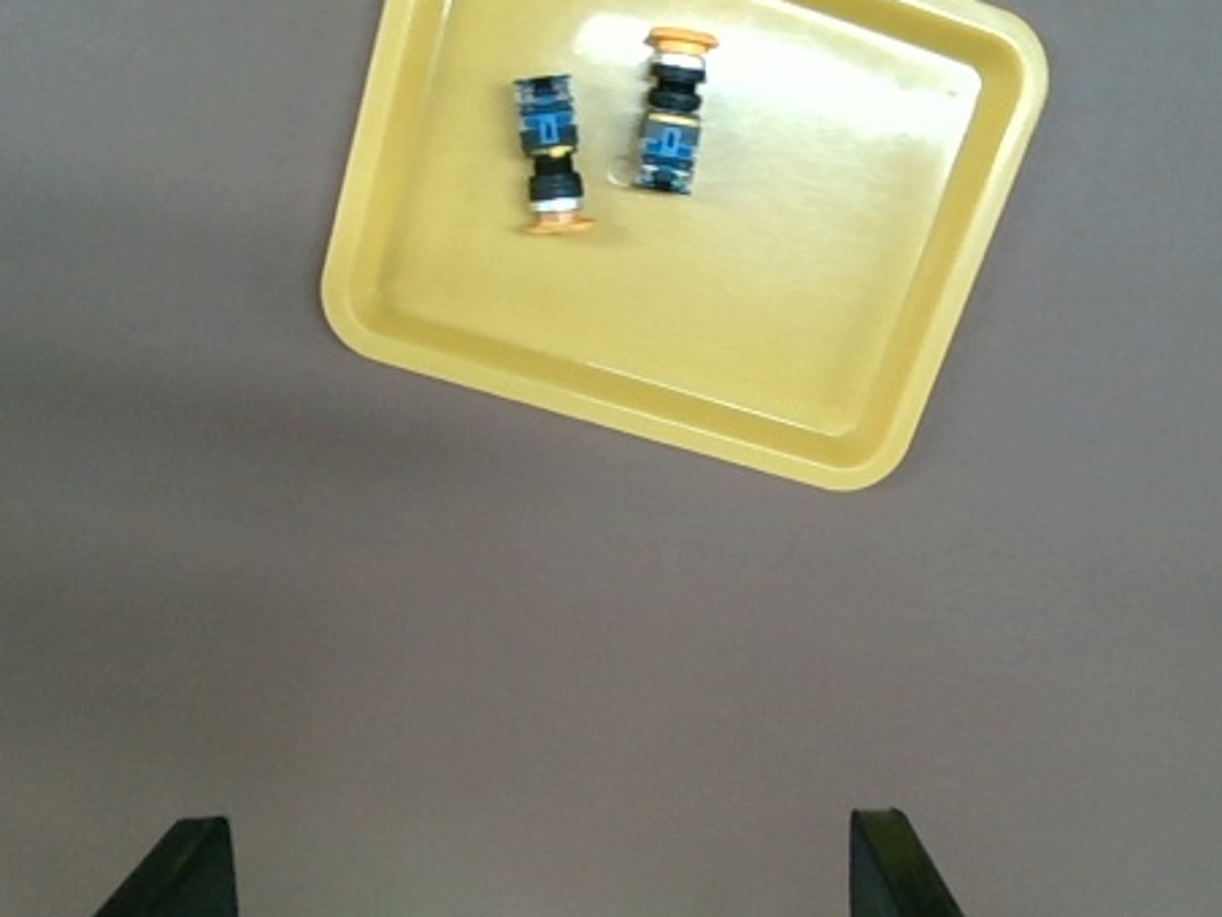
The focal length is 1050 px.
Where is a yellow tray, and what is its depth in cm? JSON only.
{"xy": [758, 320], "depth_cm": 58.9}
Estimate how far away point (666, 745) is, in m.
0.659
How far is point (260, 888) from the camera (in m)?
0.685
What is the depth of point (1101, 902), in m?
0.697
